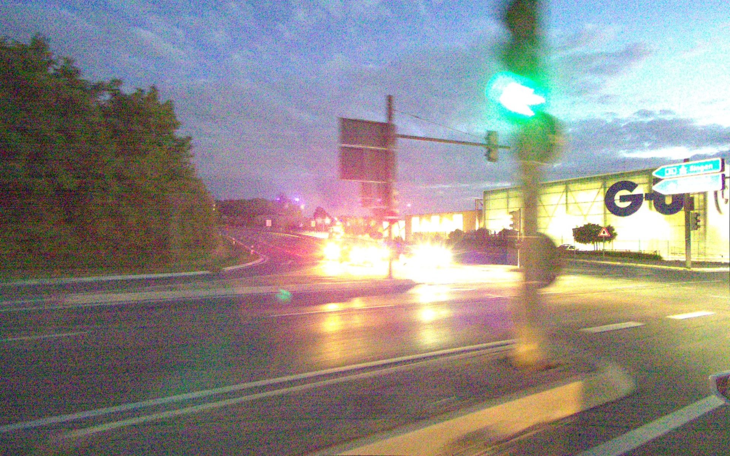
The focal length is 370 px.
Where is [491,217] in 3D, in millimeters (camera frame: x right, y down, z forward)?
(24816, -2540, 75309)

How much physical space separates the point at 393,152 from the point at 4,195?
21.7 m

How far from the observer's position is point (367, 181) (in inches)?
579

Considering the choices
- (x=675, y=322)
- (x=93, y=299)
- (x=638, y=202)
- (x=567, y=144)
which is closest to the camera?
(x=567, y=144)

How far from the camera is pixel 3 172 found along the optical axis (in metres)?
16.9

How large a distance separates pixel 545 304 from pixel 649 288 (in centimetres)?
647

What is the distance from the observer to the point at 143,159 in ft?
78.0

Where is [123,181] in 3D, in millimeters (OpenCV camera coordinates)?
(-13594, -2610, 20830)

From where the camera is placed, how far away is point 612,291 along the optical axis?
38.9 ft

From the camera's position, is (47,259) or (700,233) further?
(700,233)

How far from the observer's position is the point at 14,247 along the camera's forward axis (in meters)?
17.2

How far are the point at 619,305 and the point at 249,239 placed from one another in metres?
64.2

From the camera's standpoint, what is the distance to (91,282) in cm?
1430

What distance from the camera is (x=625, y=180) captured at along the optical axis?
2117 inches

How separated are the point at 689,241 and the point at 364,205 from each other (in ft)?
172

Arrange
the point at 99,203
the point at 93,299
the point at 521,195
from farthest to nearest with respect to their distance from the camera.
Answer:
the point at 99,203 → the point at 93,299 → the point at 521,195

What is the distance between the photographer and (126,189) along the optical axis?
830 inches

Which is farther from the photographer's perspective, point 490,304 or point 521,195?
point 490,304

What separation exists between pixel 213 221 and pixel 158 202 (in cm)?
1148

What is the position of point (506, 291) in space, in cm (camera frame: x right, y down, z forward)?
(431, 182, 1166)

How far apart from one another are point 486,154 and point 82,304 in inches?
621

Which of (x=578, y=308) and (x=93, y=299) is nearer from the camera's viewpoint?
(x=578, y=308)

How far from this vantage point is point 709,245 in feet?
153
